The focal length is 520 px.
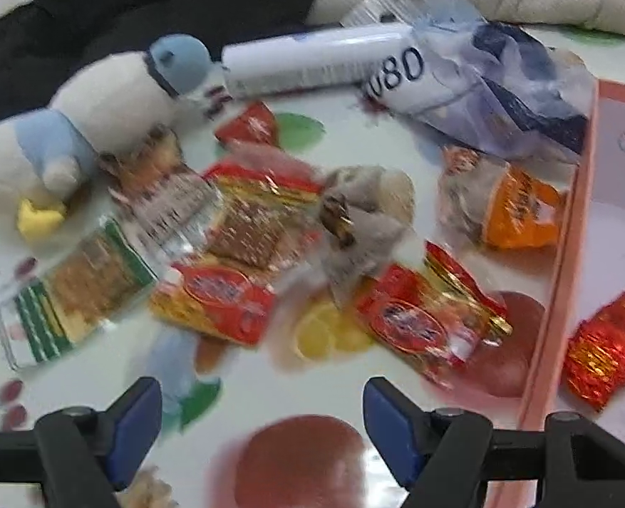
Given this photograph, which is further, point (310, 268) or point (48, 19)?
point (48, 19)

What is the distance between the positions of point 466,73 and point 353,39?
0.14 m

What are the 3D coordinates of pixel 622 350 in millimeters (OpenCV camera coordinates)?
(202, 61, 296)

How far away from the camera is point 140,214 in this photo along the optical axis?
442mm

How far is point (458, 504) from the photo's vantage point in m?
0.06

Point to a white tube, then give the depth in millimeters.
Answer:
(317, 57), 512 millimeters

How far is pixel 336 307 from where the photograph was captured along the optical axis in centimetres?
38.0

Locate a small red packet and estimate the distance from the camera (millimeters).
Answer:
[618,345], 299 millimeters

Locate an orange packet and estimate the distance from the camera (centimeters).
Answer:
[517, 206], 37.4 centimeters

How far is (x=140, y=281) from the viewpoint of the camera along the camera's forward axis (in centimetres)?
41.2

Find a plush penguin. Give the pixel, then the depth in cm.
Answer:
(105, 121), 44.9 cm

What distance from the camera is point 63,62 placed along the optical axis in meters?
0.63

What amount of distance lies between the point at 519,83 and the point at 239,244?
0.873 ft

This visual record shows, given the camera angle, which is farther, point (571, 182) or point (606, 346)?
point (571, 182)

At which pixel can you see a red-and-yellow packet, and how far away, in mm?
(429, 320), 346 mm

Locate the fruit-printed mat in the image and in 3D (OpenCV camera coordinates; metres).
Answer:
(296, 470), at (-0.008, 0.133, 0.306)

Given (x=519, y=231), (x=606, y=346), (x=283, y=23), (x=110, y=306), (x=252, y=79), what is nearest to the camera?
(x=606, y=346)

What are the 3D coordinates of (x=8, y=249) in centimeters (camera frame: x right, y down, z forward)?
(-30.8, -0.6, 47.6)

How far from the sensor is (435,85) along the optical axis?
0.44m

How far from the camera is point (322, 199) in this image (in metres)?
0.40

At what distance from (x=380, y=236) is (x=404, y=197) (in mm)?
78

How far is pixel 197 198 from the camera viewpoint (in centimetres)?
43.6
